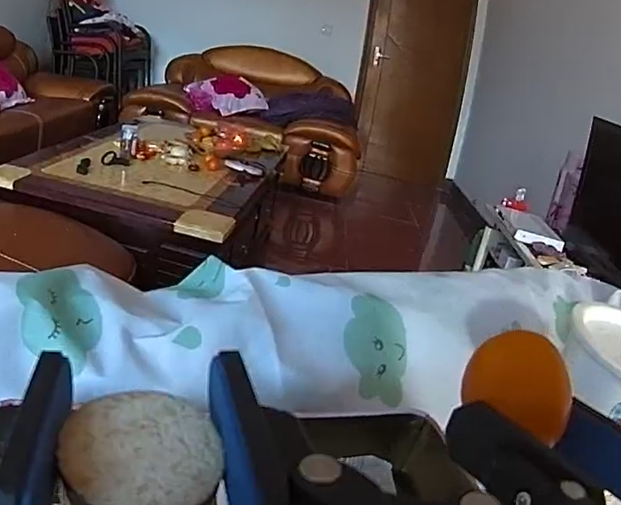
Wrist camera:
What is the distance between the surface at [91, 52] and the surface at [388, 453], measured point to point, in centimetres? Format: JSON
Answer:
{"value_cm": 392.0}
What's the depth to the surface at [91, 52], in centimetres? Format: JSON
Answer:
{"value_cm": 349.4}
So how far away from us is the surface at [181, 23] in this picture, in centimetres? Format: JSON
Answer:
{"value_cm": 400.4}
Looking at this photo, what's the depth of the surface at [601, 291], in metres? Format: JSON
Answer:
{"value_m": 0.442}
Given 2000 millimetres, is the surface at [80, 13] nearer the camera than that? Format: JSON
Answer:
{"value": false}
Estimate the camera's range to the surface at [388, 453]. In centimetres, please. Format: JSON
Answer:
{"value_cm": 26.2}
